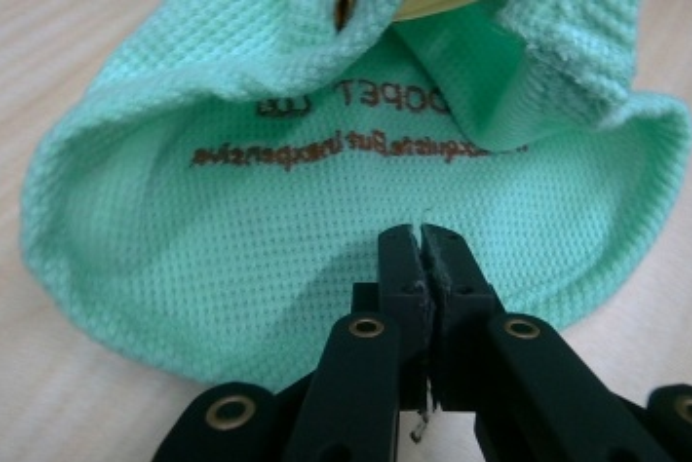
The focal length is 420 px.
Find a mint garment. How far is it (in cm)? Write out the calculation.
Position in the image: (338, 225)
Endpoints: (24, 195), (675, 195)
Size in pixels = 675 - 24 = 651 px
True size ≈ 14.9 cm
Distance = focal length × true size / size in pixels = 420 × 14.9 / 651 = 9.6 cm
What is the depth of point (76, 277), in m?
0.085
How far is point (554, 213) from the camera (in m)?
0.108
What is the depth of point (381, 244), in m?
0.091
